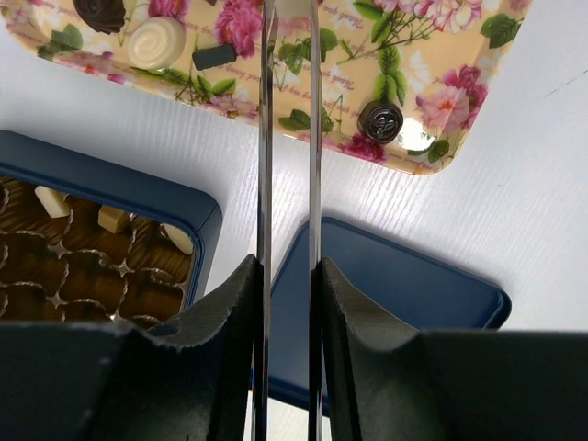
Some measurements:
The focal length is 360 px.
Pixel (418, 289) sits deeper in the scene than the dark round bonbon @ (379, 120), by six centimetres.
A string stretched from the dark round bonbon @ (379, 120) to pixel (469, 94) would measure six centimetres.
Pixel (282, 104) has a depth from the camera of twenty-four centimetres.
